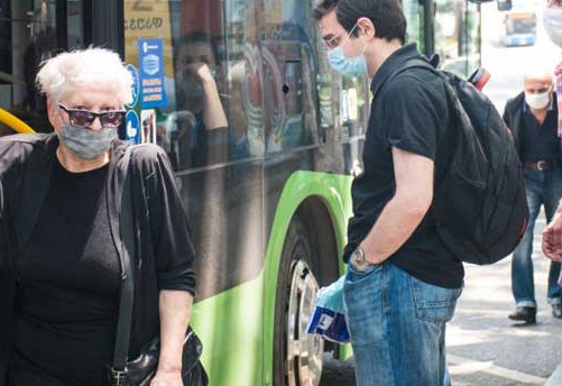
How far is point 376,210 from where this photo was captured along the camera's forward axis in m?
4.65

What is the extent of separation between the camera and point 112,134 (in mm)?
4029

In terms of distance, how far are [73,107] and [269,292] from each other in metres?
2.37

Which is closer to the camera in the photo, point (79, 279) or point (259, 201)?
point (79, 279)

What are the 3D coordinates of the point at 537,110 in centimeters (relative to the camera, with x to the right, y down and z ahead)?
(164, -53, 978)

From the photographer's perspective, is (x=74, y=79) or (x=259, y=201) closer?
(x=74, y=79)

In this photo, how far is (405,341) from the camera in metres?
4.65

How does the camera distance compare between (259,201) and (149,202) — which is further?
(259,201)

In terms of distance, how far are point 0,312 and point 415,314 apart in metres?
1.29

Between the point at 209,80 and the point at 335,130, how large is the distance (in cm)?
171

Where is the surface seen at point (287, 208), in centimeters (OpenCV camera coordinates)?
(3, 6, 643)

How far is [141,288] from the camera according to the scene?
405 cm

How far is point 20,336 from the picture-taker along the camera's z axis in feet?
13.3

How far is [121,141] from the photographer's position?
4.18 metres

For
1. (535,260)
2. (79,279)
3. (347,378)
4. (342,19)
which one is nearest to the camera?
(79,279)

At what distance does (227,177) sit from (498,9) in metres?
6.19

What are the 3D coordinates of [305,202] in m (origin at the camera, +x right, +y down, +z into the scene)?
(0.11, 0.04, 6.87)

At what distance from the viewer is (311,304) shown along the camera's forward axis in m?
6.77

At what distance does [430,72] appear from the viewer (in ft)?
15.2

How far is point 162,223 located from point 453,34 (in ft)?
23.4

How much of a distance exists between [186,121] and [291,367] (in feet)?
5.17

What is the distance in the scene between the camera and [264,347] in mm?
6230

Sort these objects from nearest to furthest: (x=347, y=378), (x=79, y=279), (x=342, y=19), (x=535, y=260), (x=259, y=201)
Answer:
(x=79, y=279)
(x=342, y=19)
(x=259, y=201)
(x=347, y=378)
(x=535, y=260)
